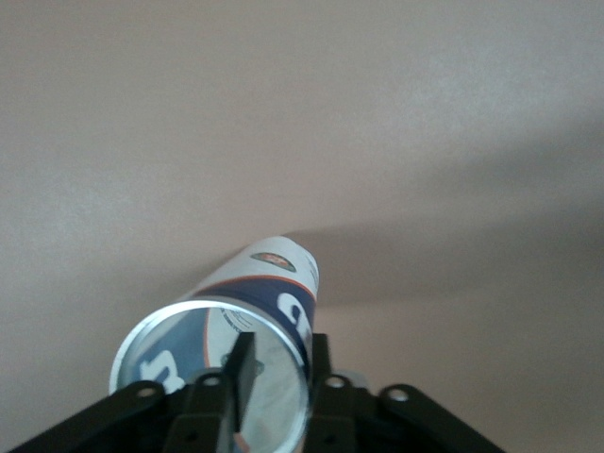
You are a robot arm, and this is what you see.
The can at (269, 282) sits 18.3 cm from the camera.
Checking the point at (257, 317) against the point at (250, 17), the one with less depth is the point at (257, 317).
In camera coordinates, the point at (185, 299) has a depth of 15.5 cm.
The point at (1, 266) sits 34.3 cm from the camera.
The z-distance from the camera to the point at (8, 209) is 33.7 cm.
